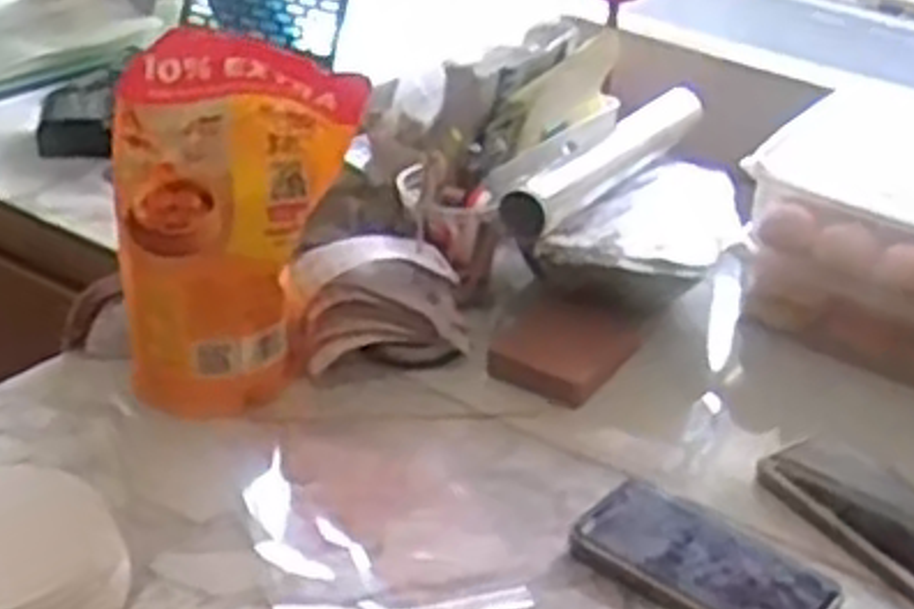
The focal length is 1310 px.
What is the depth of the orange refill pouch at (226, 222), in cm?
84.3
